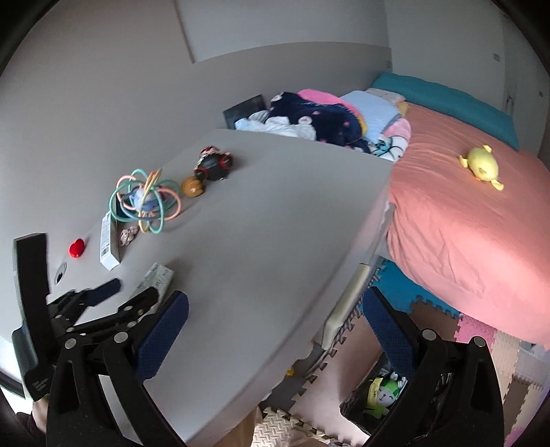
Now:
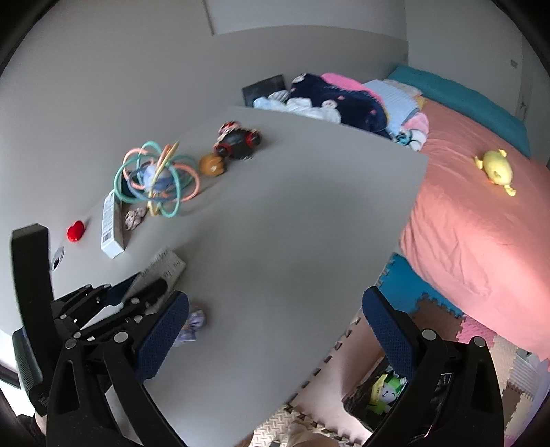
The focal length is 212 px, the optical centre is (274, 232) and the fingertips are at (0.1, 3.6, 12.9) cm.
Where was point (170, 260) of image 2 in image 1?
[160, 271]
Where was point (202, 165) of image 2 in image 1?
[184, 187]
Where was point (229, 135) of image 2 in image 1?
[205, 160]
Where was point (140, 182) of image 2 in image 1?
[132, 203]
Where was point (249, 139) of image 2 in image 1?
[223, 161]
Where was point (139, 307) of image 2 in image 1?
[131, 313]
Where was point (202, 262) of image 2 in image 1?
[190, 272]
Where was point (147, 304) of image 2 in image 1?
[140, 312]
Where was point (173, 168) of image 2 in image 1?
[156, 191]
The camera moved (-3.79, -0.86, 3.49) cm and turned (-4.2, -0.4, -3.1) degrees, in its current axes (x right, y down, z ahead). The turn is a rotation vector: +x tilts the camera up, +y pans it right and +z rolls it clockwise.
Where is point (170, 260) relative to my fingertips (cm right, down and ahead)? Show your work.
Match in image 1: (160, 271)
Lens distortion: too large to triangulate
Depth by eye ≈ 19.9 cm
Right of the camera ≈ -10.7 cm
Down from the camera ≈ 2.9 cm
From the fingertips = (right, down, depth) - fingertips = (-10.7, 2.9, 19.9) - (0.1, 3.6, 12.9) = (-10.8, -0.7, 7.0) cm
Between the fingers? no
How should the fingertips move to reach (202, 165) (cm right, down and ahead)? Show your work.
Match in image 1: (184, 187)
Lens distortion: too large to triangulate
Depth by eye ≈ 28.0 cm
Right of the camera ≈ -10.2 cm
Down from the camera ≈ -9.6 cm
From the fingertips = (right, down, depth) - fingertips = (-10.2, -9.6, 28.0) - (0.1, 3.6, 12.9) = (-10.3, -13.2, 15.1) cm
Between the fingers? no
